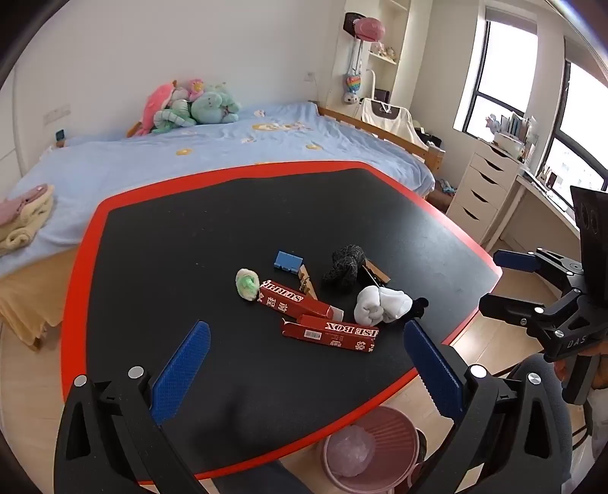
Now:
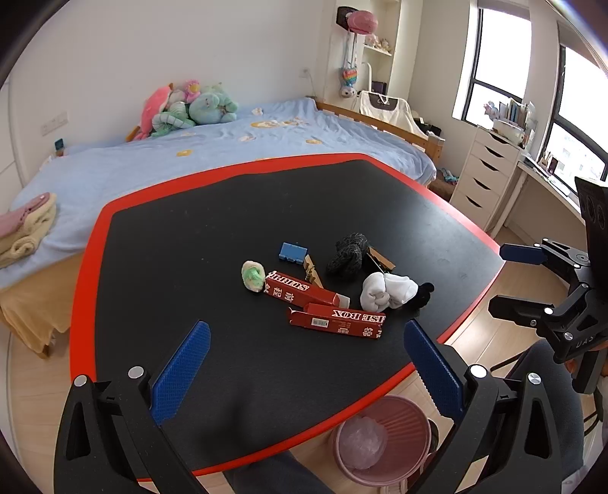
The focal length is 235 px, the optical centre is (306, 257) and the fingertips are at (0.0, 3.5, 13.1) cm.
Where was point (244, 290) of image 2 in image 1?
[238, 298]
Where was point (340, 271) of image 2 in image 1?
[335, 282]
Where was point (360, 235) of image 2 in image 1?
[356, 247]
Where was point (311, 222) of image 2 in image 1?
[308, 230]
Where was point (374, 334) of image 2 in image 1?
[366, 348]
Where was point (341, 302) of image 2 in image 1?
[335, 315]
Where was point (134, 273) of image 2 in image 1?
[128, 273]
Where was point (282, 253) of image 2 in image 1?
[278, 261]
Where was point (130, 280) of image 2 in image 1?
[124, 280]
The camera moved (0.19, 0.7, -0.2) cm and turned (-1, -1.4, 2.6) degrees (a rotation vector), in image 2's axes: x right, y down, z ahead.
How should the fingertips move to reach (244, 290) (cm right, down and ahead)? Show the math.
In image 1: (238, 298)
Lens distortion: small
Corrected for the turn = (238, 298) rotated by (1, 1.4, -2.6) degrees = (246, 296)
Disparity in y = 296 - 290 = 6 px, too small to triangulate
Depth ~ 25.4 cm
Right of the camera ~ -6.9 cm
Down from the camera ~ 3.7 cm
From the fingertips = (right, down, depth) - fingertips = (-6.9, 3.7, 25.4) - (0.0, 3.5, 13.1) = (-6.9, 0.2, 12.3) cm
Is that point where the fingertips would close? no
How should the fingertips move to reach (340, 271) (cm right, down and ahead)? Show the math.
In image 1: (335, 282)
Lens distortion: small
Corrected for the turn = (335, 282) rotated by (1, 1.4, -2.6) degrees = (342, 276)
Disparity in y = 276 - 271 = 5 px, too small to triangulate
Depth ~ 27.4 cm
Right of the camera = (x - centre x) * depth / focal length = (340 - 306) * 27.4 / 235 = 4.0 cm
Down from the camera = (y - centre y) * depth / focal length = (271 - 257) * 27.4 / 235 = 1.6 cm
From the fingertips = (right, down, depth) - fingertips = (4.0, 1.6, 27.4) - (0.0, 3.5, 13.1) = (4.0, -1.9, 14.3) cm
Is that point where the fingertips would close? no
